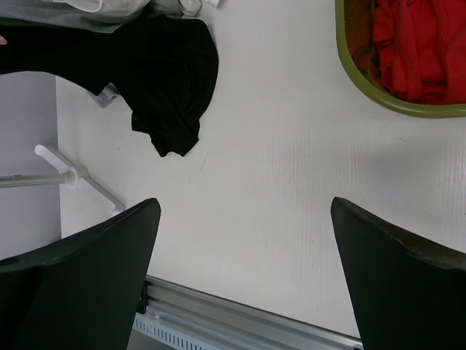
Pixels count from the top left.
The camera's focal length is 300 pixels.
Would shoving the grey garment at (19, 11) rightward bring it closer to the middle of the picture?
yes
Suppose the image were accidentally flipped top-to-bottom. On which side of centre would the grey garment at (19, 11) then be, right or left?
left
